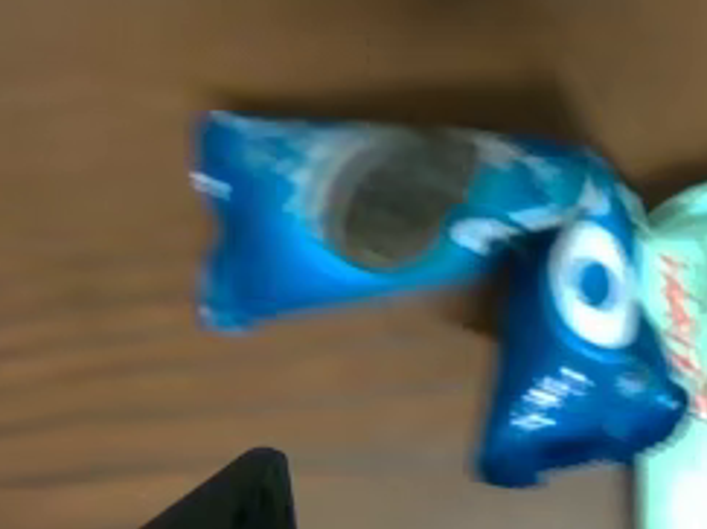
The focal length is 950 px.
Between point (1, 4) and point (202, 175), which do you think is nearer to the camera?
point (202, 175)

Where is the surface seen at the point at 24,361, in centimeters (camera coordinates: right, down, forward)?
(-9.3, 2.7, 30.7)

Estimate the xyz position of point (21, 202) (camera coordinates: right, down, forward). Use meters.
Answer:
(-0.097, -0.020, 0.312)

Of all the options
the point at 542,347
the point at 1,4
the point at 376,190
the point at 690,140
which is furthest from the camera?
the point at 1,4

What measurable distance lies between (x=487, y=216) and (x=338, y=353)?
0.235 ft

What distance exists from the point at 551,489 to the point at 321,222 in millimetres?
105

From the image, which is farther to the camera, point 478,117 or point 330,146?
point 478,117

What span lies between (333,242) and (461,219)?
0.04 metres

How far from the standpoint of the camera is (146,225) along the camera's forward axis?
306mm

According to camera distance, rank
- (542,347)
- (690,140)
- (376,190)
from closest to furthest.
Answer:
(542,347), (376,190), (690,140)

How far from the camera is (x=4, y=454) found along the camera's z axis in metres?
0.31

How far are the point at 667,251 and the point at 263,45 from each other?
0.14 metres

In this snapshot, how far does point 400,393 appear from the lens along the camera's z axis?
0.29 m

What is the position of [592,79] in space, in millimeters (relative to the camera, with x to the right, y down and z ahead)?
(75, -58, 290)

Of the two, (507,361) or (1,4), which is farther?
(1,4)

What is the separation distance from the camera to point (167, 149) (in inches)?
12.08

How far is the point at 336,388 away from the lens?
0.29 metres

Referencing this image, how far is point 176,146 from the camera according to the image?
30.6 centimetres

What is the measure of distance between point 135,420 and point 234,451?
30 mm

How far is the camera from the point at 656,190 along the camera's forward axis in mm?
284

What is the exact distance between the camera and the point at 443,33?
0.976 ft

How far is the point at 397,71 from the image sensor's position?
0.979 feet

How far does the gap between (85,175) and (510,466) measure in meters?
0.16
